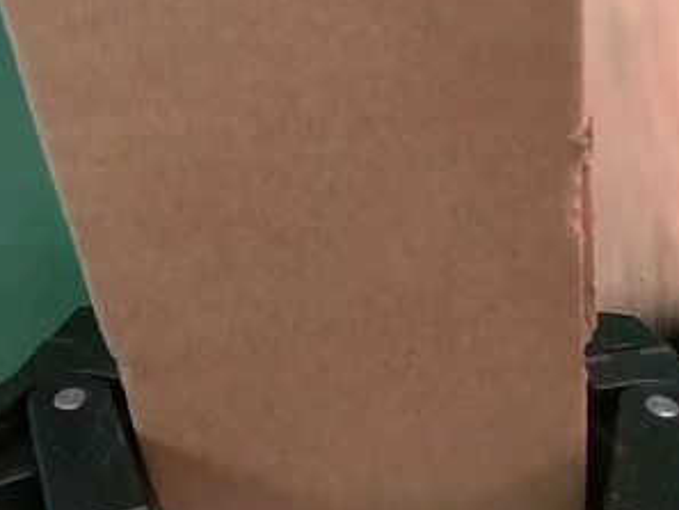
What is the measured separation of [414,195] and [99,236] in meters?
0.035

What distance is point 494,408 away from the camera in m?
0.122

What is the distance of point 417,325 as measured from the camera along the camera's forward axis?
11.6 centimetres

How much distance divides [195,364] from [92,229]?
0.069 ft

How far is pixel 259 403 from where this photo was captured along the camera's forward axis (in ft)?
0.399

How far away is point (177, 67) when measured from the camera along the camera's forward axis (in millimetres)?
100

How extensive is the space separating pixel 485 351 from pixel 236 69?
0.145ft

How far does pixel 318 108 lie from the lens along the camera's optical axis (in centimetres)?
10.2

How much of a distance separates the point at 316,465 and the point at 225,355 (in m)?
0.020

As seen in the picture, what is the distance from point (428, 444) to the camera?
0.410 ft

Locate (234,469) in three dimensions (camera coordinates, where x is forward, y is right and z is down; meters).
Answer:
(0.127, -0.014, 0.028)

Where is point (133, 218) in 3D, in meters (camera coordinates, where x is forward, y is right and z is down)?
(0.109, -0.023, -0.004)

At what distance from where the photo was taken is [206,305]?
11.4 centimetres

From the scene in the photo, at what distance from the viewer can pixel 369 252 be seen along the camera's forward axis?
11.1cm

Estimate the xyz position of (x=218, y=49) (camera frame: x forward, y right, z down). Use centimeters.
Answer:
(9.9, -1.2, -2.1)

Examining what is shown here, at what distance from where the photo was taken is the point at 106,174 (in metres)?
0.106
